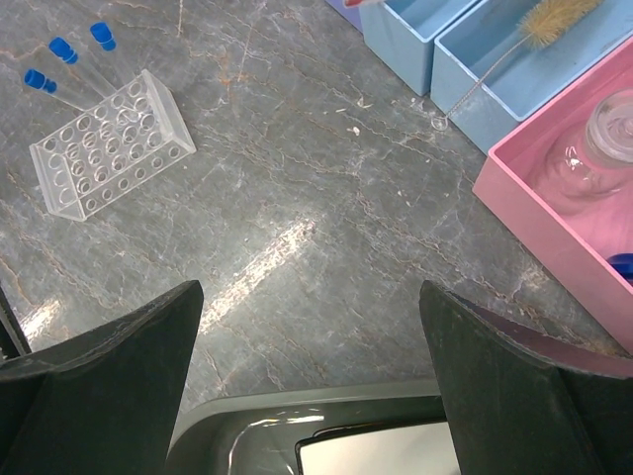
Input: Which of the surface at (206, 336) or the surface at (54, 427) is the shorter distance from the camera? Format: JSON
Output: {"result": "surface at (54, 427)"}
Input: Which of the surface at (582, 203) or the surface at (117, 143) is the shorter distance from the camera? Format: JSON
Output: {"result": "surface at (582, 203)"}
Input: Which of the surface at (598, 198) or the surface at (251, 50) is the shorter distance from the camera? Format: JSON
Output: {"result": "surface at (598, 198)"}
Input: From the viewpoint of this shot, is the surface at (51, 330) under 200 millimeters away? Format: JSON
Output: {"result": false}
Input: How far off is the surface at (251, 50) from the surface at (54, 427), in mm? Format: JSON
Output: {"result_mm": 353}
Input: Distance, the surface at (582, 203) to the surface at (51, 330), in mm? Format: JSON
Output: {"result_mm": 441}
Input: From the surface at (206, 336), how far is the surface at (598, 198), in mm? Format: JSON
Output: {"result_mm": 288}
